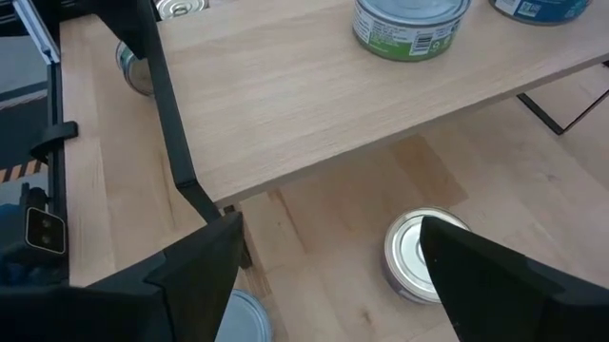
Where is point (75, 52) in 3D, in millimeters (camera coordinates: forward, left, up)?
(488, 369, 193)

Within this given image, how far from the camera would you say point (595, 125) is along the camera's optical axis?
38.2 centimetres

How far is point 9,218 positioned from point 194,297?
33.8 centimetres

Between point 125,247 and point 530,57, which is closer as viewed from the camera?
point 530,57

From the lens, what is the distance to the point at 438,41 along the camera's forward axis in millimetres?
221

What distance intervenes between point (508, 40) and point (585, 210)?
0.713 ft

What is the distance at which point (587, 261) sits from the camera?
30.1 cm

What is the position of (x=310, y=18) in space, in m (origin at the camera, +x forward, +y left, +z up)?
(0.268, -0.004, 0.135)

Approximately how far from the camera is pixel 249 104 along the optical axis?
0.724ft

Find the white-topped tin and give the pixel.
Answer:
(418, 252)

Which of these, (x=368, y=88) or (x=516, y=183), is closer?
(x=368, y=88)

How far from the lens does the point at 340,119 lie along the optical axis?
8.31 inches

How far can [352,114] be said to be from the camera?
8.38 inches

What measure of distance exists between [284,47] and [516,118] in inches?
12.70

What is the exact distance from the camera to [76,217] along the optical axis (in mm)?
345

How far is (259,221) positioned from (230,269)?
0.245 m

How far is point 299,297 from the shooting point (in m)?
0.295

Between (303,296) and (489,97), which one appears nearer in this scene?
(489,97)
